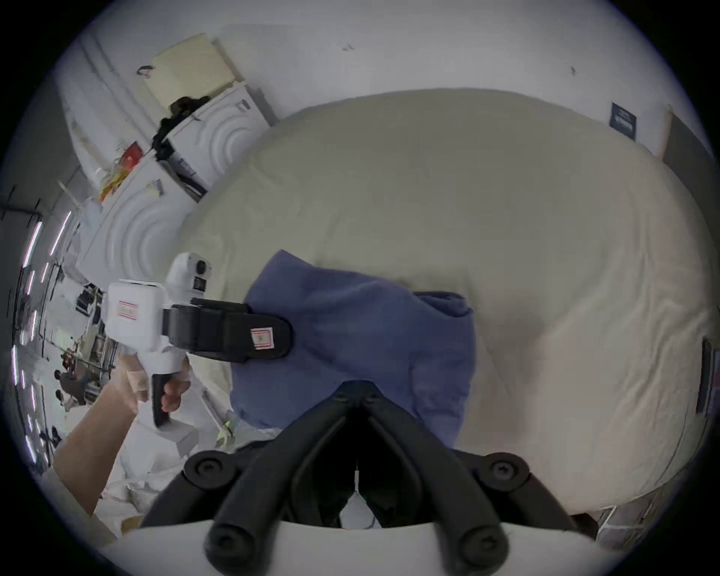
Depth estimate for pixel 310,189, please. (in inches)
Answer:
~14.8in
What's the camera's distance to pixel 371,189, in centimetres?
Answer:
~31.9cm
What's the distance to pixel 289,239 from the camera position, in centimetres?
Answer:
~32.5cm
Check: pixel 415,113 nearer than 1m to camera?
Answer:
Yes
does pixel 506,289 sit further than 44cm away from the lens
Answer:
No
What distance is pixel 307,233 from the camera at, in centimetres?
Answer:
~31.8cm
